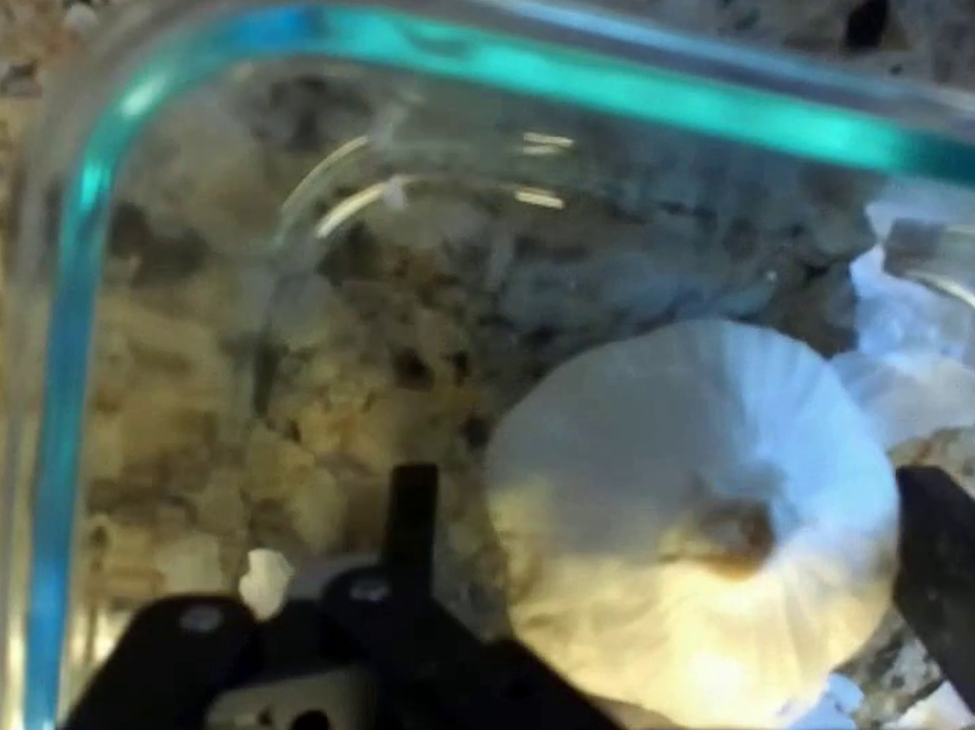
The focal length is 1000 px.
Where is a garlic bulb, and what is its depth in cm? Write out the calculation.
Position in the image: (689, 470)
Edges: (510, 572), (896, 489)
Size in pixels = sqrt((896 - 510)^2 + (572 - 489)^2) = 395 px
Real size: about 5.8 cm
Distance from the camera = focal length * real size / size in pixels = 1000 * 5.8 / 395 = 14.7 cm
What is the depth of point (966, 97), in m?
0.155
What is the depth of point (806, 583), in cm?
13.8
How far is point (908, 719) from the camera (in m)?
0.194
